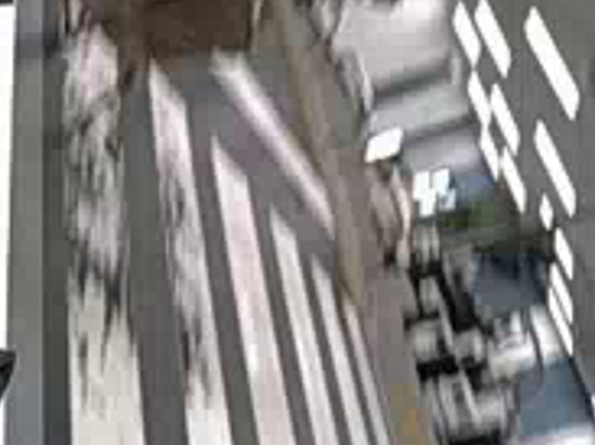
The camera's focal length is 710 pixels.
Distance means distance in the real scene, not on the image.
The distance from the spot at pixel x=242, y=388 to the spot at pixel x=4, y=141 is 269 cm.
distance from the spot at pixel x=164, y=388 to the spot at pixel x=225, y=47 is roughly 121 cm
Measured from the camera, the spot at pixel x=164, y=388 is 250 cm away.
